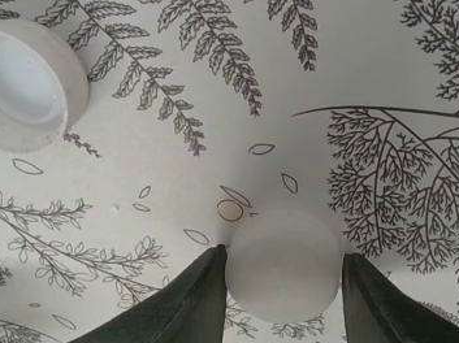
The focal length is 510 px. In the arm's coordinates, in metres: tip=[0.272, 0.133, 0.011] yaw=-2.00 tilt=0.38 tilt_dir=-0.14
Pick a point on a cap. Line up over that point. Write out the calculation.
Cap: pixel (285, 256)
Spot straight below the gripper: (283, 261)
Gap right in the picture ≈ 0.002 m
Gap up in the picture ≈ 0.008 m
Picture right, in the arm's axes = (cos(yaw), sin(yaw)) = (cos(-2.00), sin(-2.00)) = (-0.416, -0.909)
Picture up, in the arm's axes = (-sin(yaw), cos(yaw)) = (0.909, -0.416)
Move = gap right × picture right + gap up × picture up = 0.002 × (-0.416, -0.909) + 0.008 × (0.909, -0.416) = (0.006, -0.005) m
Goal = tip + move = (0.272, 0.133) + (0.006, -0.005) = (0.278, 0.128) m
Distance to move = √(0.006² + (-0.005)²) = 0.008 m
Lined up before moving (within 0.02 m)? 0.008 < 0.02, so yes
